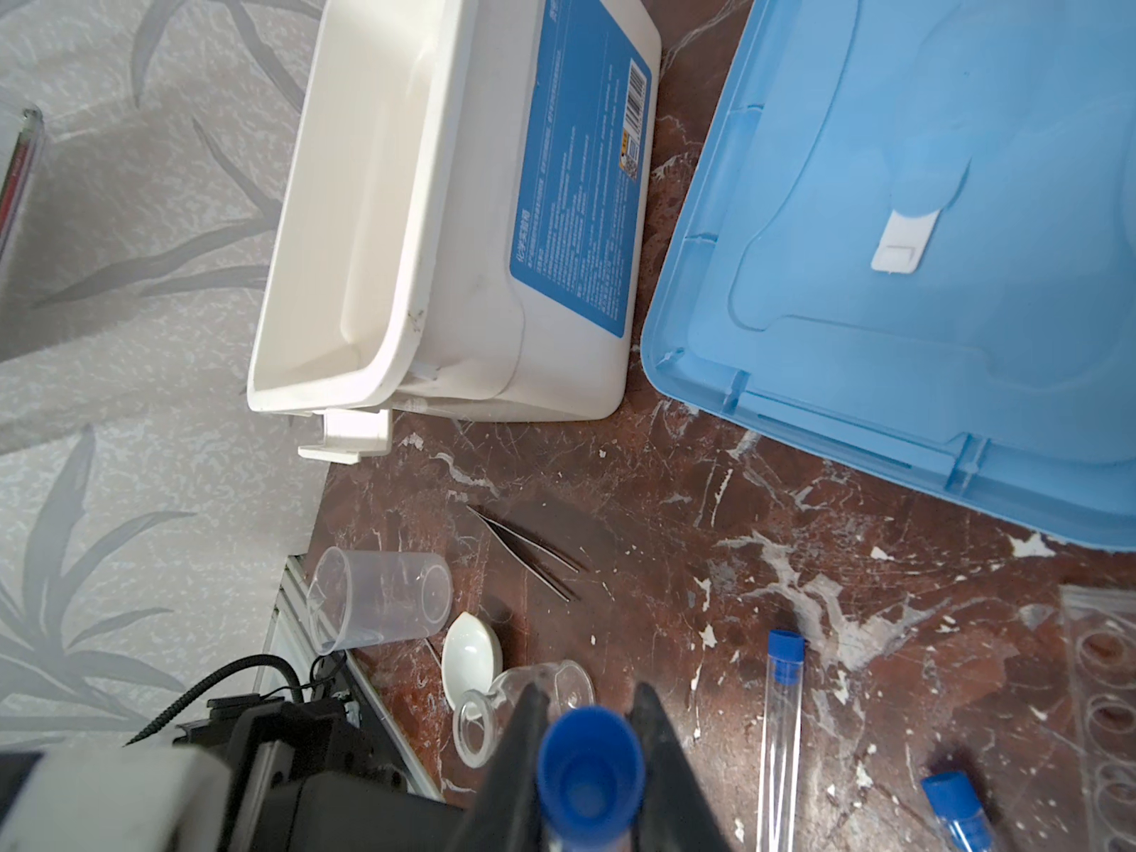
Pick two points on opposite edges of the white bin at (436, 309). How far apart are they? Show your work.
Physical size ≈ 26.5 cm
Edges: (284, 208), (639, 247)
Size in the image = √((639 - 284)² + (247 - 208)²) = 357 px
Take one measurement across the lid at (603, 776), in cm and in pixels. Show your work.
Physical size ≈ 1.6 cm
Edges: (537, 776), (644, 776)
Size in the image = 644 - 537 = 107 px
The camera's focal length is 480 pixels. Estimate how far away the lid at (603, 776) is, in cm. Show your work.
Depth = focal length · physical size / size in the image = 480 · 1.6 / 107 = 7.2 cm
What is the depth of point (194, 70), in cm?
55.3
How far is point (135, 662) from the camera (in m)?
0.629
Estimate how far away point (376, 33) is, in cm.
38.9
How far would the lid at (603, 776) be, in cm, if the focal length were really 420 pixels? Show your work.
Depth = focal length · physical size / size in the image = 420 · 1.6 / 107 = 6.3 cm
